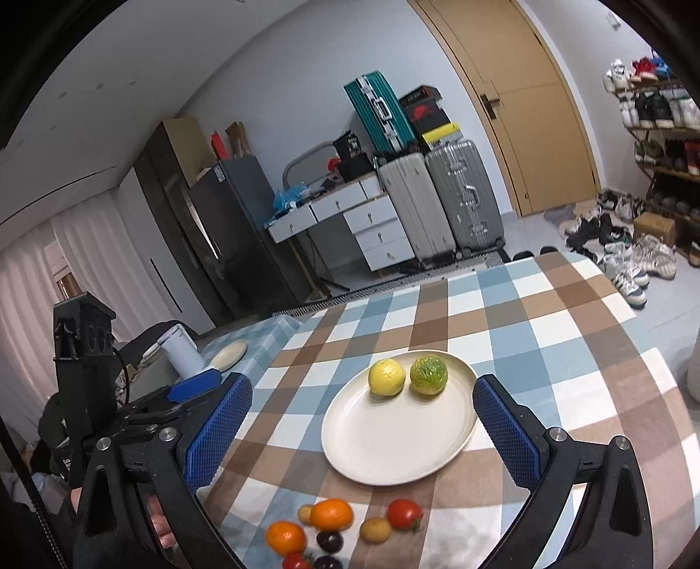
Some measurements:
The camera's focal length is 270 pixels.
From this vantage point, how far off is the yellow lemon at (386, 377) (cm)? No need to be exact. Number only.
33
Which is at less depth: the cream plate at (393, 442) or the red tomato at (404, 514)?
red tomato
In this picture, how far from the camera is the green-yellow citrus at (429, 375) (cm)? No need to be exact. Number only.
30
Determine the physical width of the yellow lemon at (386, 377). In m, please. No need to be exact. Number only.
0.05
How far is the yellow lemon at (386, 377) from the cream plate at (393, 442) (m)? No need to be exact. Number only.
0.08
